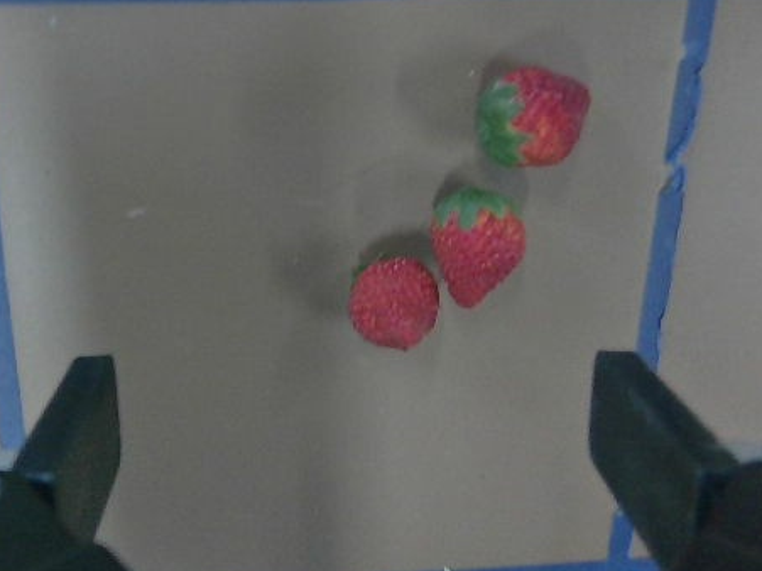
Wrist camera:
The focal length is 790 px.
1. How broad is the strawberry at (531, 112)?
1: 0.062 m
2: 0.124 m
3: 0.249 m
4: 0.031 m
4: 0.031 m
